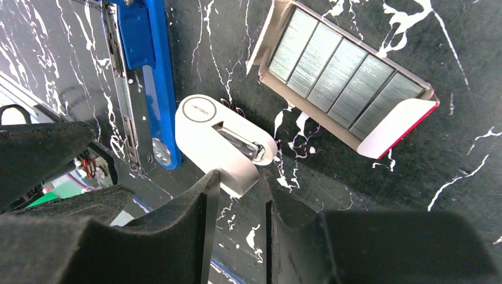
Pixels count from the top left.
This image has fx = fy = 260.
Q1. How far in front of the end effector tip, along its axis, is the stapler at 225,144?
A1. approximately 1.3 cm

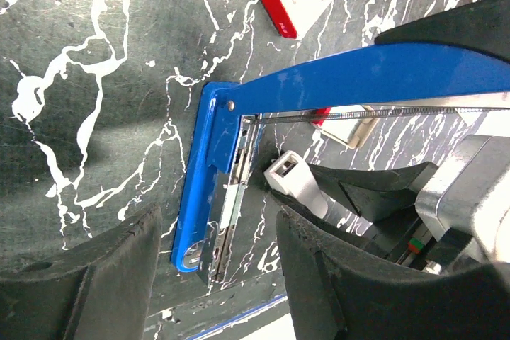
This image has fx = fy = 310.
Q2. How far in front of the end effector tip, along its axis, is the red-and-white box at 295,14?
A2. approximately 9.6 cm

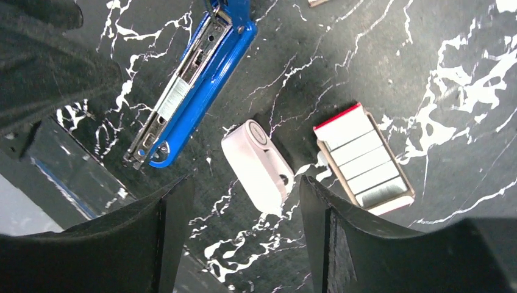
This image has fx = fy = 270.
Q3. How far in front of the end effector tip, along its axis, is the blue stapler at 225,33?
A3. approximately 8.1 cm

